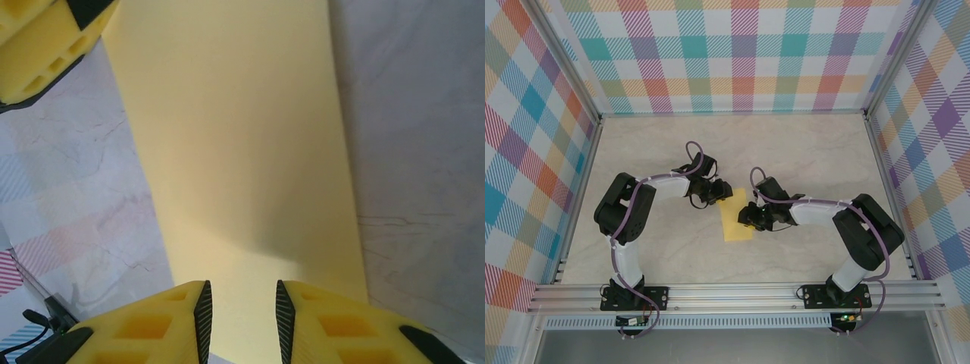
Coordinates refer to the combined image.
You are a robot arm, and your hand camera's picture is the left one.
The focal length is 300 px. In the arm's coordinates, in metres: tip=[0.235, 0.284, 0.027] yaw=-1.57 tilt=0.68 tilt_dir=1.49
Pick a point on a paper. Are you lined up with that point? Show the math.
Paper: at (235, 136)
Spot straight below the gripper: (276, 265)
Offset right in the image ≈ -0.017 m
Offset up in the image ≈ 0.044 m
Image right, in the arm's axes = (cos(yaw), sin(yaw)) = (cos(-1.57), sin(-1.57)) = (0.001, -1.000)
Image up, in the arm's axes = (-sin(yaw), cos(yaw)) = (1.000, 0.001)
Move = offset right × image right + offset up × image up = -0.017 × (0.001, -1.000) + 0.044 × (1.000, 0.001) = (0.044, 0.017) m
Goal = tip + move = (0.235, 0.284) + (0.044, 0.017) = (0.279, 0.301) m
Length of the move = √(0.044² + 0.017²) = 0.047 m
Lined up (within 0.02 m)? 0.047 ≥ 0.02, so no
